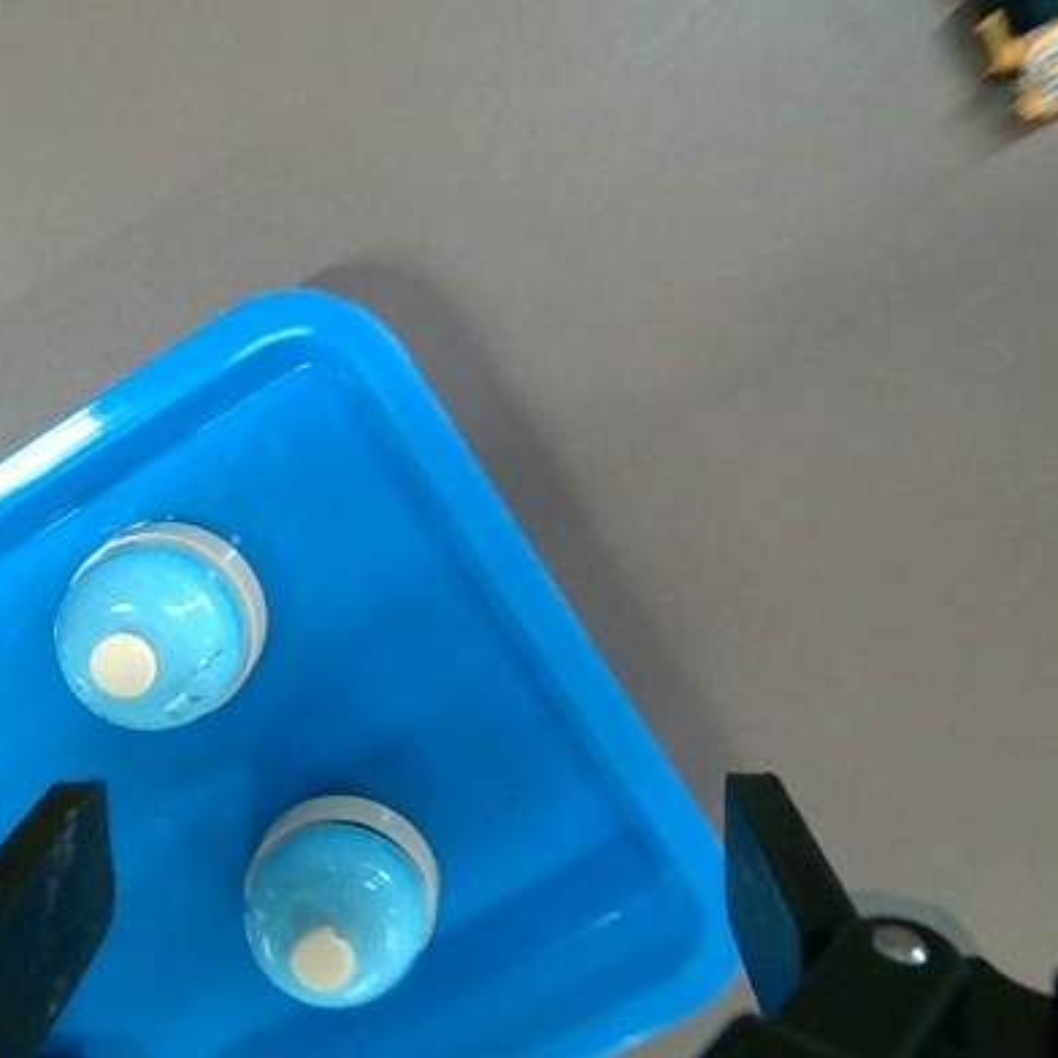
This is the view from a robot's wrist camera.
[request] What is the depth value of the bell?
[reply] Looks like 320 mm.
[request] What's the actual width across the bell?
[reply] Something like 61 mm.
